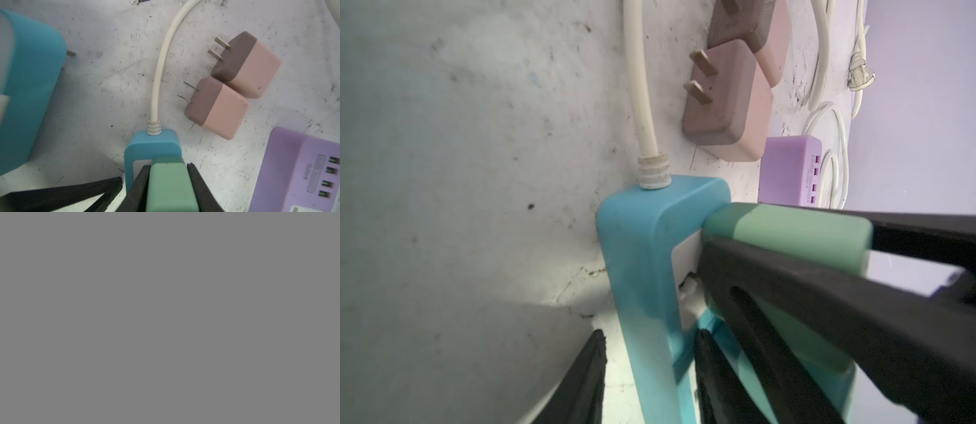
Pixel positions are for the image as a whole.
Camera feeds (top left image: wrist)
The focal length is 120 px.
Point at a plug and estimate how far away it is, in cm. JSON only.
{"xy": [168, 185], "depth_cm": 6.7}
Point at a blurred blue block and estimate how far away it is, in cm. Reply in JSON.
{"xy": [31, 82], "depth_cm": 8.7}
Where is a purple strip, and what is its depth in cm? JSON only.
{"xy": [287, 165], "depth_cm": 11.4}
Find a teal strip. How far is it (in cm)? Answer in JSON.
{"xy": [140, 147], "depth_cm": 9.9}
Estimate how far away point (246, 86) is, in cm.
10.5
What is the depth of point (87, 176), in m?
0.129
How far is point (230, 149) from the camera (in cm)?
13.5
